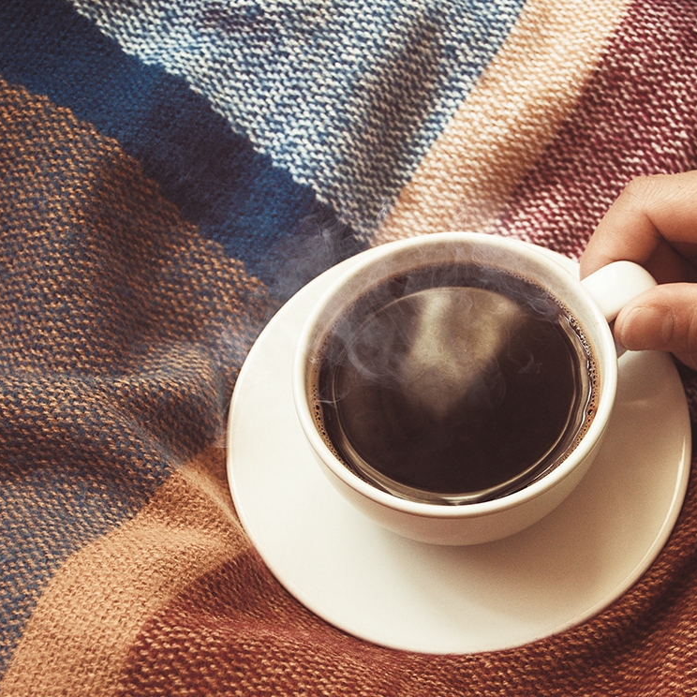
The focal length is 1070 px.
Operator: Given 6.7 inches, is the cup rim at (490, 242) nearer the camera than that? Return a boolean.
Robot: False
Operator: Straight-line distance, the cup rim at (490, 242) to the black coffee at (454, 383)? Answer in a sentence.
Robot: They're about 1.9 inches apart.
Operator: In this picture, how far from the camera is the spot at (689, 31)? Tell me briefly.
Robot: Approximately 15.5 inches.
